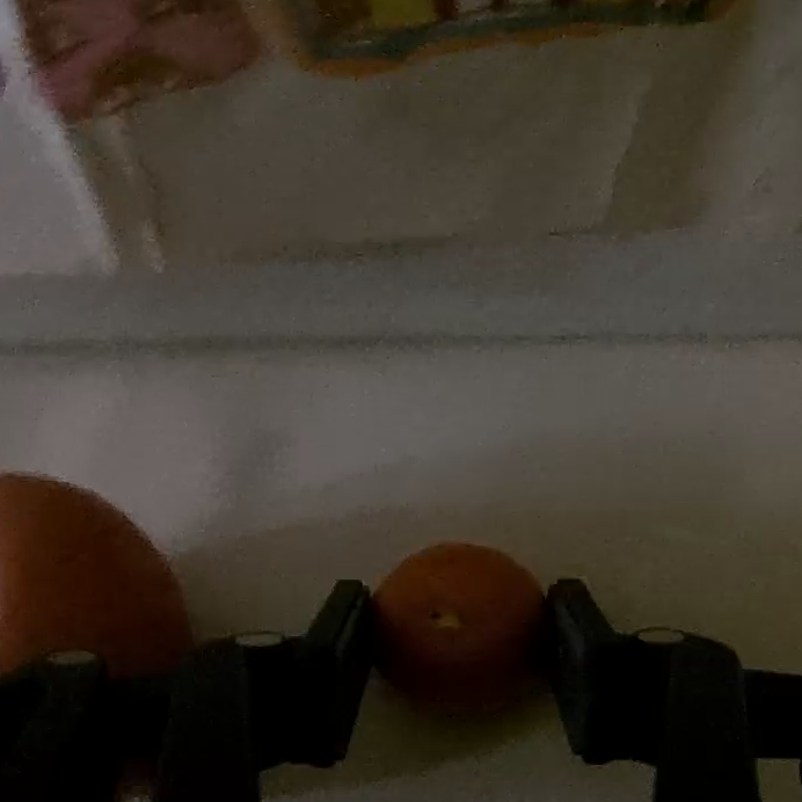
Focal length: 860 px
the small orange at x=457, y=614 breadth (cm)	3
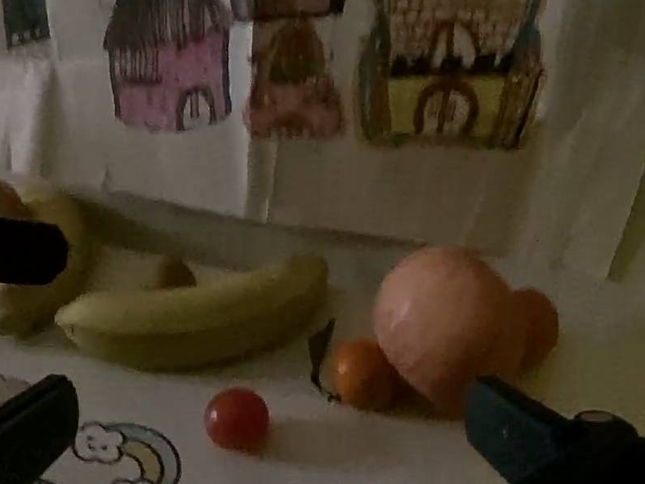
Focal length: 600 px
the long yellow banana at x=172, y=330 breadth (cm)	4
